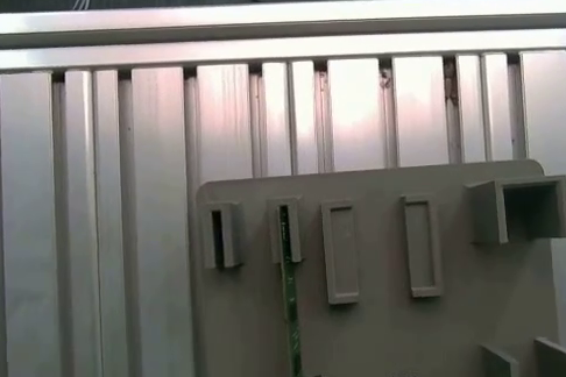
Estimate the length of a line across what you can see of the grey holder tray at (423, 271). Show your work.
Physical size ≈ 20.8 cm
Edge pixels: (201, 343), (555, 317)
Size in the image = √((555 − 201)² + (343 − 317)²) = 355 px
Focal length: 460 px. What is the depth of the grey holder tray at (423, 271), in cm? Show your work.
Depth = focal length × physical size / size in the image = 460 × 20.8 / 355 = 27.0 cm
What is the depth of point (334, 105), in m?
0.28
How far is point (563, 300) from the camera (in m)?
0.28
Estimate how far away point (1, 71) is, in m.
0.28
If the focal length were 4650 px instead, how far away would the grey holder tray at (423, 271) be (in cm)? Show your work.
Depth = focal length × physical size / size in the image = 4650 × 20.8 / 355 = 272.5 cm
